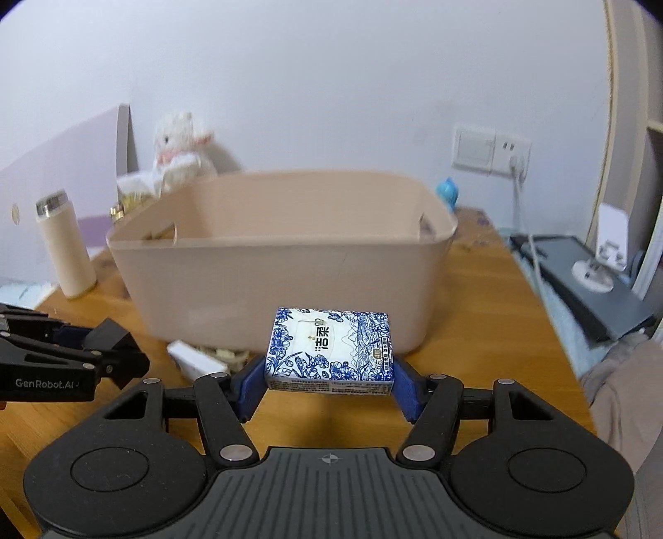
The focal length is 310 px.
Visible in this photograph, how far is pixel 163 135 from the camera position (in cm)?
51.2

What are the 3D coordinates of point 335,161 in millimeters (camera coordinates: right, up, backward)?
(5, 271, -612)

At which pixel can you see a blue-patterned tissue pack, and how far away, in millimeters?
(330,346), 136 millimeters

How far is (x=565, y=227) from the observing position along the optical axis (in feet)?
1.904

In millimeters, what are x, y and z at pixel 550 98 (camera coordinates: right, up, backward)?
(452, 400, -429)

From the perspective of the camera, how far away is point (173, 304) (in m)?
0.228

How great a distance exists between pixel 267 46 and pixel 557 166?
2.194 ft

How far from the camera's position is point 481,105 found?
0.484 m

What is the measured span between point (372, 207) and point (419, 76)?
0.353 metres

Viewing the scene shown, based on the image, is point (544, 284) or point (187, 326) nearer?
point (187, 326)

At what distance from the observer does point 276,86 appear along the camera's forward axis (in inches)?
20.85

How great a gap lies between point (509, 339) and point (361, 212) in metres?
0.228

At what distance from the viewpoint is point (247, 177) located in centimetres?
35.9

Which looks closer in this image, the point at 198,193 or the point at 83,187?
the point at 198,193

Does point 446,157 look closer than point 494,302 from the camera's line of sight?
No

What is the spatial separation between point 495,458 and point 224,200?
0.398m

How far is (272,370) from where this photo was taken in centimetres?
12.6

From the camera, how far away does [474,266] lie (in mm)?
397
